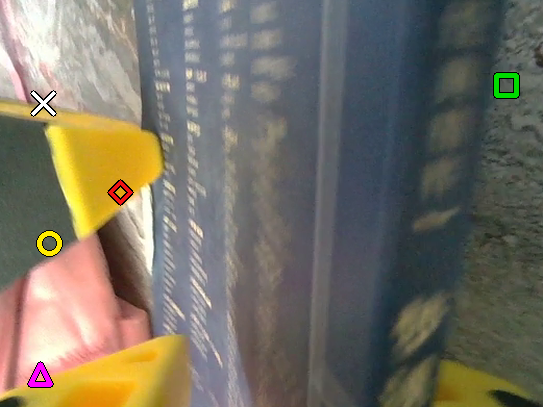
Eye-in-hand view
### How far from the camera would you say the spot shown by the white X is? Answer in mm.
253 mm

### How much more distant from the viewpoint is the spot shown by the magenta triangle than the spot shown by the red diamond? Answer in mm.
43 mm

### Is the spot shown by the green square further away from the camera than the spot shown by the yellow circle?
No

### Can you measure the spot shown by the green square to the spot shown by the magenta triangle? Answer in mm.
196 mm

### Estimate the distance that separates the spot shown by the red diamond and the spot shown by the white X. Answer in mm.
172 mm

